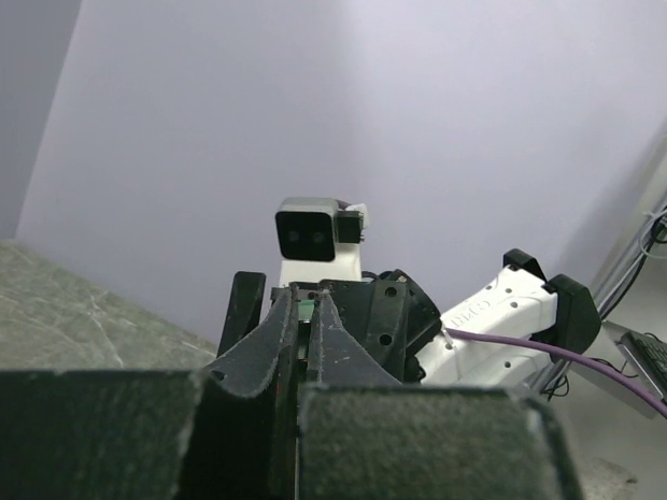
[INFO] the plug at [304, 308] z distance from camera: 5.0 inches
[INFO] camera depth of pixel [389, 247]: 29.0 inches
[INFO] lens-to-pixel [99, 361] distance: 23.7 inches
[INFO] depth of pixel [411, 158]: 27.6 inches
